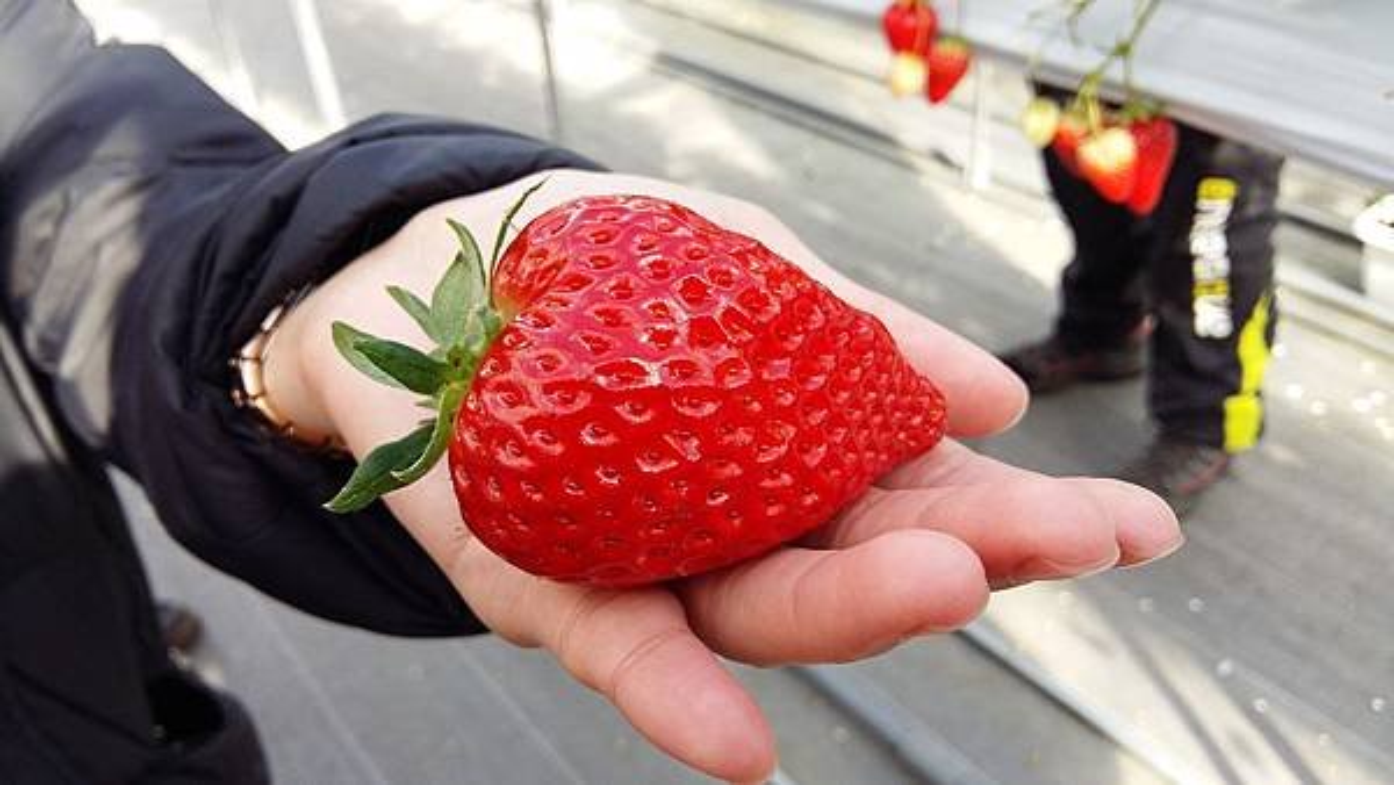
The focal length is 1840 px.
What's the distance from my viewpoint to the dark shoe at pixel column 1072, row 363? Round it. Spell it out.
Two hundred thirty-two centimetres.

